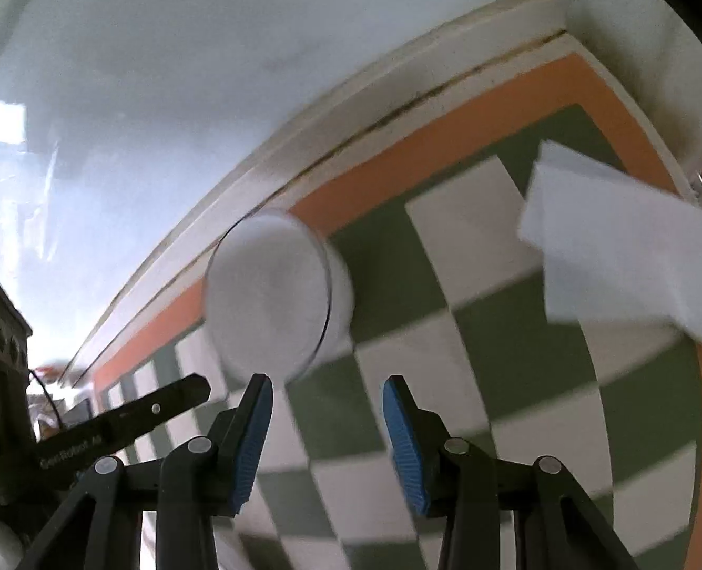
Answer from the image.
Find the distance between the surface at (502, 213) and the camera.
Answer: roughly 17.6 cm
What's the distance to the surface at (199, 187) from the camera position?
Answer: roughly 23.1 cm
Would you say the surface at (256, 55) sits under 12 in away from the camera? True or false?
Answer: true
